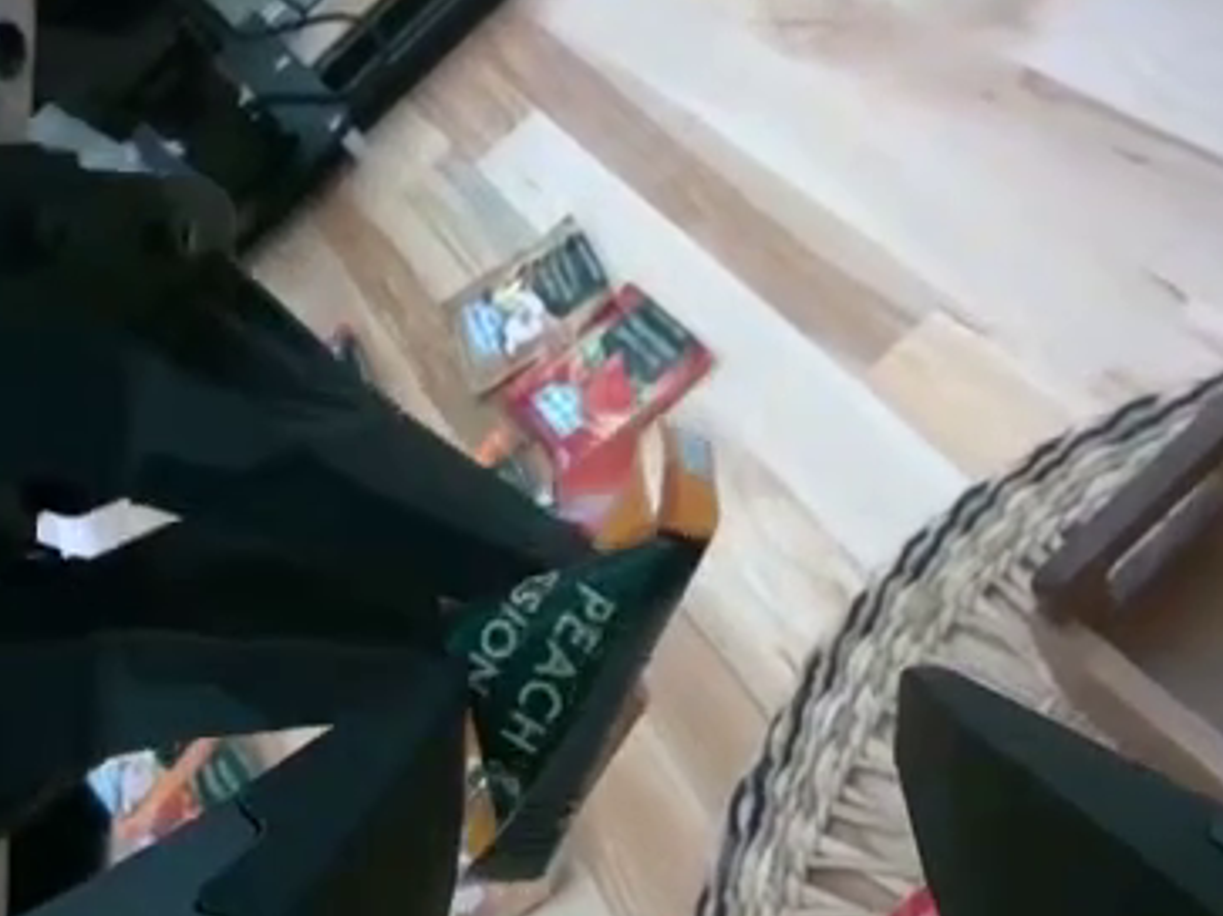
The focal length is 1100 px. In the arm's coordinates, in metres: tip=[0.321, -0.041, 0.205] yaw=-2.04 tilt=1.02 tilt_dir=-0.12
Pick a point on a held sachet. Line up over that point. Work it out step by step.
Held sachet: at (571, 685)
Spot straight below the gripper: (686, 700)
Gap right in the picture ≈ -0.009 m
Gap up in the picture ≈ 0.001 m
Picture right, in the arm's axes = (cos(yaw), sin(yaw)) = (cos(-2.04), sin(-2.04)) = (-0.452, -0.892)
Picture up, in the arm's axes = (-sin(yaw), cos(yaw)) = (0.892, -0.452)
Move = gap right * picture right + gap up * picture up = -0.009 * (-0.452, -0.892) + 0.001 * (0.892, -0.452) = (0.005, 0.008) m
Goal = tip + move = (0.321, -0.041) + (0.005, 0.008) = (0.326, -0.033) m
Distance to move = sqrt(0.005^2 + 0.008^2) = 0.009 m
Lined up before moving (within 0.02 m)? 0.009 < 0.02, so yes
